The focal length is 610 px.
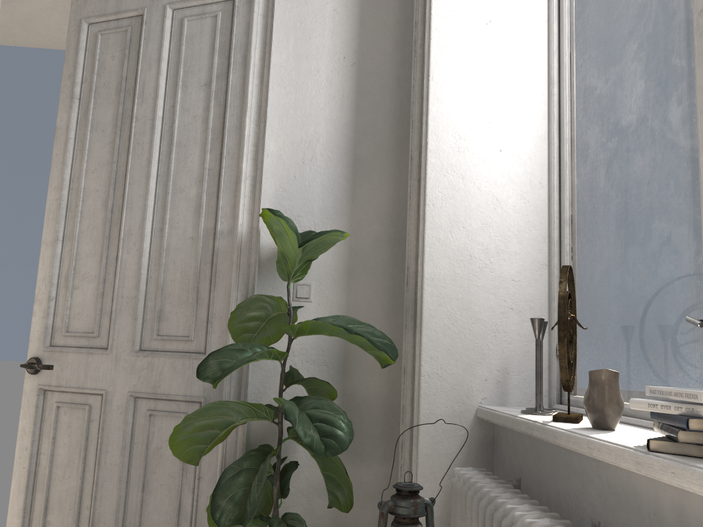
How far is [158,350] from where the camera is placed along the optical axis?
2.58 m

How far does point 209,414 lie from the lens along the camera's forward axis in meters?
2.14

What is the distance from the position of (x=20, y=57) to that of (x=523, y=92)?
41452 millimetres

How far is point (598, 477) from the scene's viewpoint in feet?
4.49

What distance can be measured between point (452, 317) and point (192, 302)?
110cm

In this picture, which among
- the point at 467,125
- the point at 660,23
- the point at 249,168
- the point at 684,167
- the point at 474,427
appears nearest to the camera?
the point at 684,167

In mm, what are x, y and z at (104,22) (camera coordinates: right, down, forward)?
(-1208, -1200, 2971)

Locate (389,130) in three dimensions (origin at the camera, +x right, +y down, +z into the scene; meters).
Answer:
(0.16, -0.60, 2.63)

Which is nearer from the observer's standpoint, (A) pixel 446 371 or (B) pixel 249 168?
(A) pixel 446 371

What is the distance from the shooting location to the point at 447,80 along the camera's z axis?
7.50 ft

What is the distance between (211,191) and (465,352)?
4.18 ft

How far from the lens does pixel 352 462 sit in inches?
95.0

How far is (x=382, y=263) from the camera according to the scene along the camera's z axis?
254 centimetres

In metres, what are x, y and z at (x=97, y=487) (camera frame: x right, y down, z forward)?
(-1.07, 0.92, 2.55)

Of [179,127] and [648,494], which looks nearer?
[648,494]

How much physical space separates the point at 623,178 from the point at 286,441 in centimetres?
155

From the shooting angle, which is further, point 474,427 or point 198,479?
point 198,479

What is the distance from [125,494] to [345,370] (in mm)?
1055

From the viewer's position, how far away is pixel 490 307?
217cm

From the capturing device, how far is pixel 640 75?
1.74m

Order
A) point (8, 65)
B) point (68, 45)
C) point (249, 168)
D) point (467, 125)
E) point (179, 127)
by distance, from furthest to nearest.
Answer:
point (8, 65) → point (68, 45) → point (179, 127) → point (249, 168) → point (467, 125)

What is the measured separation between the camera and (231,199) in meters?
2.56

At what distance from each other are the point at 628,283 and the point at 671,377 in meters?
0.32
